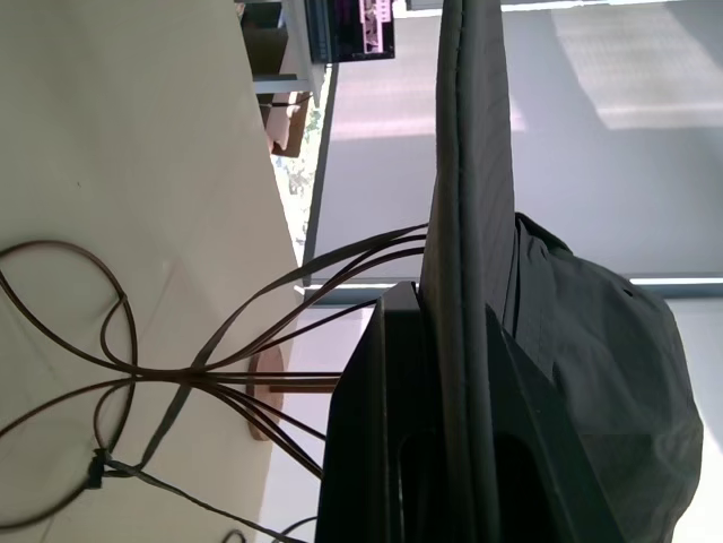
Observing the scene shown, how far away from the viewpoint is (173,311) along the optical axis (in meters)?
0.392

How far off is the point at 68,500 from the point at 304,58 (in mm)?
1084

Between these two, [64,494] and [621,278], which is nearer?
[621,278]

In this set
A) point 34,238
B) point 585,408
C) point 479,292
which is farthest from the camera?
point 34,238

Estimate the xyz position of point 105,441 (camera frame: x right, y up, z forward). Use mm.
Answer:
(-170, -116, 300)

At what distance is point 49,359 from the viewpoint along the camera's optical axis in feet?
0.835

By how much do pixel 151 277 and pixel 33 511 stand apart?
17.2cm

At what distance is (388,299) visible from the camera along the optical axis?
0.086 meters

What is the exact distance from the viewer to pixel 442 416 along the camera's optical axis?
6.3 cm

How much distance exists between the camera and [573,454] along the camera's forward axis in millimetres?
62

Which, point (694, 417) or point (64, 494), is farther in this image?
point (64, 494)

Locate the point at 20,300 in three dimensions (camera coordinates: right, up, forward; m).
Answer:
(-0.179, -0.016, 0.236)

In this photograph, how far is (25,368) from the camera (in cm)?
23.8

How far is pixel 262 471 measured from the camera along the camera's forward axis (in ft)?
1.990

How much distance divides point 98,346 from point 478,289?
0.301 m

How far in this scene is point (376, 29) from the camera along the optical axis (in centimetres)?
125.3

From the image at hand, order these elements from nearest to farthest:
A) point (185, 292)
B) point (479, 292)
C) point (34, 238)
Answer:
1. point (479, 292)
2. point (34, 238)
3. point (185, 292)

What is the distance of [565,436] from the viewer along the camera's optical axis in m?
0.063

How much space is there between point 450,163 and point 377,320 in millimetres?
30

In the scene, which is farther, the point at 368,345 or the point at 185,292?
the point at 185,292

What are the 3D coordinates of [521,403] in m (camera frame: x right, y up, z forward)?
(0.023, -0.019, 0.062)

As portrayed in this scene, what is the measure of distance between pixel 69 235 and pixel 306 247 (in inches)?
35.44

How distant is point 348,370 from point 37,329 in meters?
0.249
